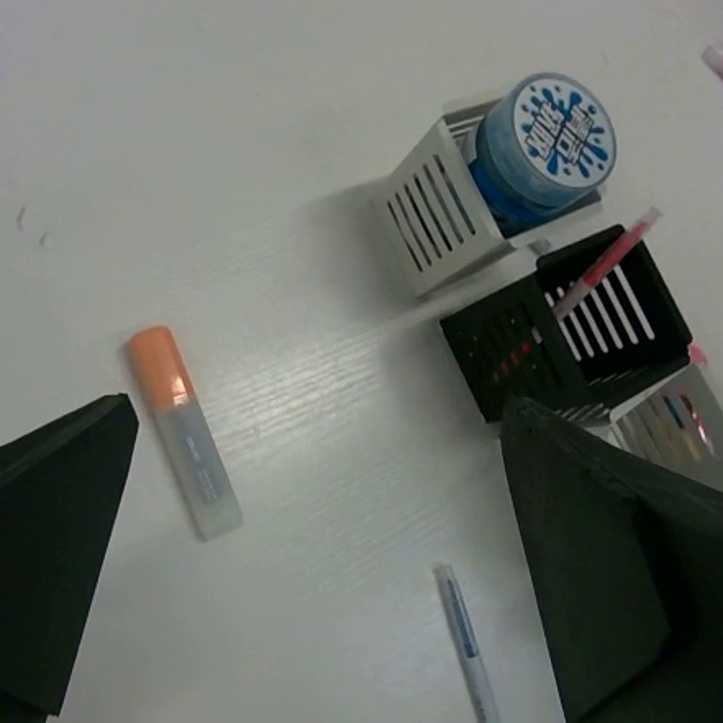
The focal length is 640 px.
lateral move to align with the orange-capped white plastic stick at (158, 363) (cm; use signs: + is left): 9.0
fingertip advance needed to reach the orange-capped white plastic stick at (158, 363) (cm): 12.7
